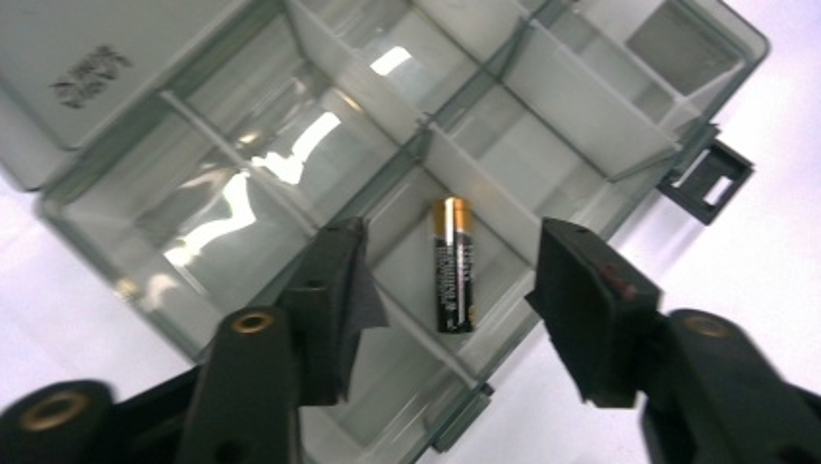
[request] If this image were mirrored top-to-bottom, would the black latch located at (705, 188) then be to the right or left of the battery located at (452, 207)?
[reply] right
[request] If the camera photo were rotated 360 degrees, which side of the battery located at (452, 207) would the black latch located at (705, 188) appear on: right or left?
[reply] right
